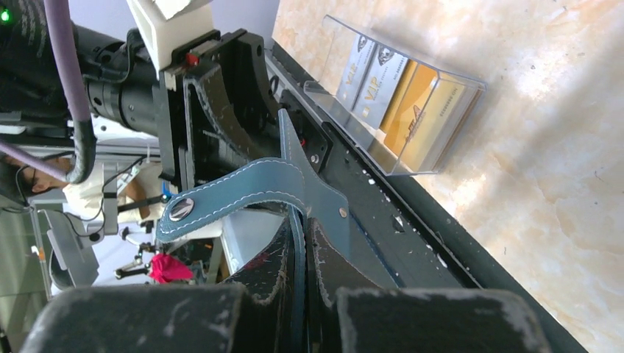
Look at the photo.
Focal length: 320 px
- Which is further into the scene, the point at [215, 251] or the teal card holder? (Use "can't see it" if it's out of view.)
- the point at [215, 251]
